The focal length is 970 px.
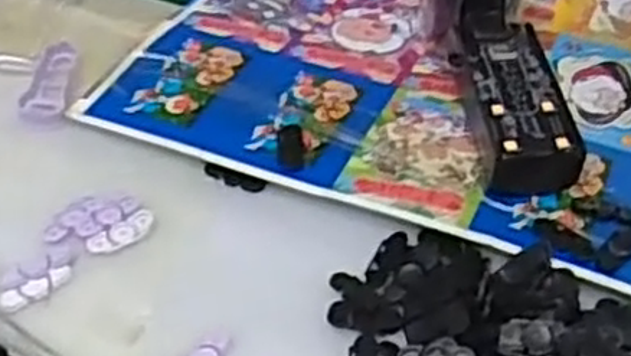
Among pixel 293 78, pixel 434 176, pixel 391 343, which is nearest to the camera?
pixel 391 343

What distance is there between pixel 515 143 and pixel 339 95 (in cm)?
10.8

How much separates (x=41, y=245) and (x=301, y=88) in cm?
15.0

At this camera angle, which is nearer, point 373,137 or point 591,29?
point 373,137

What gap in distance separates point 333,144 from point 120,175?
0.328ft

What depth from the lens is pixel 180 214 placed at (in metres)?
0.448

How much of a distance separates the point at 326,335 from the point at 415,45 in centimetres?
20.7

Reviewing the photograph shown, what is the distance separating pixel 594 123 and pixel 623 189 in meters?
0.057

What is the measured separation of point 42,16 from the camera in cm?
54.8

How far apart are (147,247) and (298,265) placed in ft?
0.222

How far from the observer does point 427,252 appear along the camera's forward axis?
16.56 inches

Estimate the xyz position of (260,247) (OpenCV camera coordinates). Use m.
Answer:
(-0.024, 0.031, 0.436)

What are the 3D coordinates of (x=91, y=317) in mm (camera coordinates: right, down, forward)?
(-92, 58, 417)

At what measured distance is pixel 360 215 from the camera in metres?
0.440

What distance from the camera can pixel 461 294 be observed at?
402mm

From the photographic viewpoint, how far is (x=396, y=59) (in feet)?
1.752

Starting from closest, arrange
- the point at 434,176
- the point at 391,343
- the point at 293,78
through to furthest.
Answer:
the point at 391,343
the point at 434,176
the point at 293,78

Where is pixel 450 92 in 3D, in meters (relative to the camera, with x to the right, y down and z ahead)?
(0.071, -0.045, 0.504)

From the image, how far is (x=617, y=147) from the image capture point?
48.0 cm

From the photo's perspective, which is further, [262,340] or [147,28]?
[147,28]

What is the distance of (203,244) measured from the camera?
0.439 meters

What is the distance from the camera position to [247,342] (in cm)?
40.3
